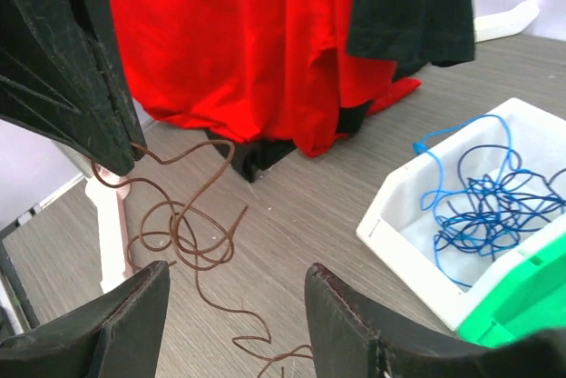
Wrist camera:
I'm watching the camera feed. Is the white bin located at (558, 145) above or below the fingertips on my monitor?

above

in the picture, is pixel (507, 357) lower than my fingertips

yes

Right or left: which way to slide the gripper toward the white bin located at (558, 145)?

right

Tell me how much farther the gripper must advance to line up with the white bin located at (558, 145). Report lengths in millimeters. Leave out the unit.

174

